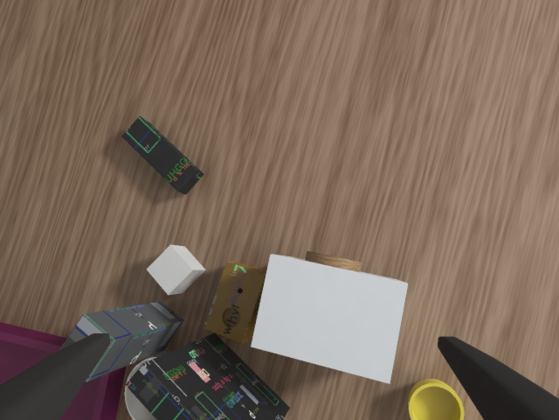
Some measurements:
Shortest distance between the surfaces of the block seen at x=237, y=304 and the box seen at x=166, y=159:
8.7 cm
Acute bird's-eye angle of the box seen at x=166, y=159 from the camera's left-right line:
43°
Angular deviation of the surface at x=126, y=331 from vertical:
0°
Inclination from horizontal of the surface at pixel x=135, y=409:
85°
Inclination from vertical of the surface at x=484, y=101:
90°
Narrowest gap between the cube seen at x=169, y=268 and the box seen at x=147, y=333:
2.0 cm
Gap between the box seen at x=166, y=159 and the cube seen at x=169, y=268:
5.2 cm
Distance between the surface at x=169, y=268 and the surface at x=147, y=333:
6.6 cm
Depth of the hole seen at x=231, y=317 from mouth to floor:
0.6 cm
